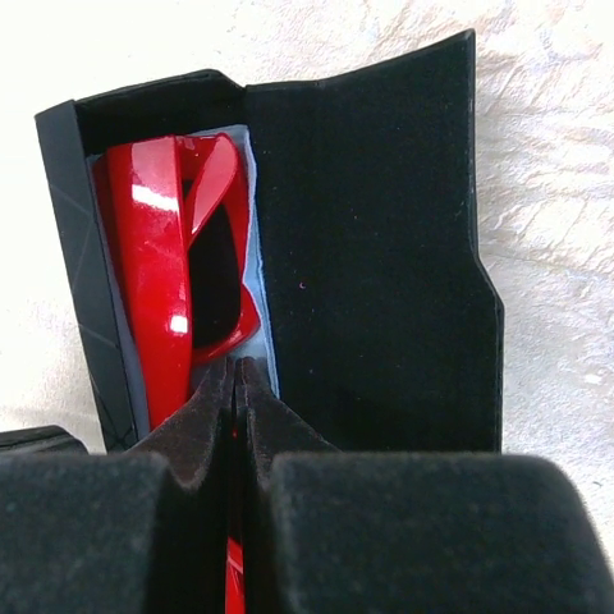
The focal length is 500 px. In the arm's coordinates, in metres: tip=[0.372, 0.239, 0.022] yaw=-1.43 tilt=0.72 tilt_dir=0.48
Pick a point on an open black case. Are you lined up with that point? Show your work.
Open black case: pixel (371, 256)
Where the gripper would land if it went straight down: (242, 359)
Gap right in the picture: about 0.038 m
Gap up in the picture: about 0.034 m
Picture right, in the arm's axes = (cos(yaw), sin(yaw)) = (cos(-1.43), sin(-1.43)) = (0.140, -0.990)
Picture up, in the arm's axes = (-sin(yaw), cos(yaw)) = (0.990, 0.140)
Move = gap right * picture right + gap up * picture up = 0.038 * (0.140, -0.990) + 0.034 * (0.990, 0.140) = (0.039, -0.033) m
New position = tip + move = (0.372, 0.239) + (0.039, -0.033) = (0.411, 0.206) m
Distance to move = sqrt(0.039^2 + (-0.033)^2) = 0.051 m
Lined up (within 0.02 m)? 0.051 >= 0.02, so no
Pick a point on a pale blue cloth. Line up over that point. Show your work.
Pale blue cloth: pixel (255, 244)
Where the gripper would land if it went straight down: (242, 359)
Gap right in the picture: about 0.007 m
Gap up in the picture: about 0.036 m
Picture right, in the arm's axes = (cos(yaw), sin(yaw)) = (cos(-1.43), sin(-1.43)) = (0.140, -0.990)
Picture up, in the arm's axes = (-sin(yaw), cos(yaw)) = (0.990, 0.140)
Move = gap right * picture right + gap up * picture up = 0.007 * (0.140, -0.990) + 0.036 * (0.990, 0.140) = (0.037, -0.002) m
New position = tip + move = (0.372, 0.239) + (0.037, -0.002) = (0.409, 0.237) m
Distance to move = sqrt(0.037^2 + (-0.002)^2) = 0.037 m
Lined up before the move (within 0.02 m)? 0.037 >= 0.02, so no
